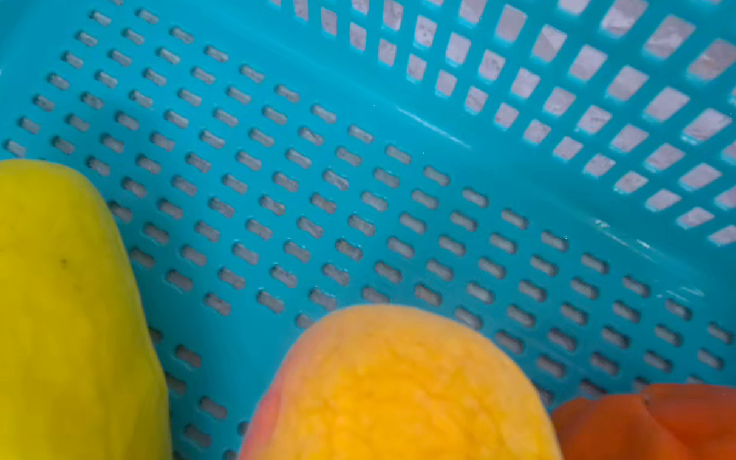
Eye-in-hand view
Q: Depth of the round yellow-orange fruit near (387, 457) from the viewer?
1: 5.9 centimeters
2: 15.3 centimeters
3: 9.5 centimeters
4: 24.5 centimeters
A: 1
Q: Camera-to-point (512, 212) range?
1: 14.3 centimeters
2: 44.3 centimeters
3: 25.2 centimeters
A: 1
Q: Find the distance between point (662, 378) and the camera.
1: 13.0 centimeters
2: 19.5 centimeters
A: 1
Q: Straight-line distance, the round yellow-orange fruit near (387, 457) to point (308, 127)?
1: 6.3 centimeters
2: 11.4 centimeters
A: 2
Q: Let me check the distance from point (11, 241) to point (512, 212).
1: 14.3 centimeters
2: 144.2 centimeters
3: 30.8 centimeters
4: 66.7 centimeters
A: 1
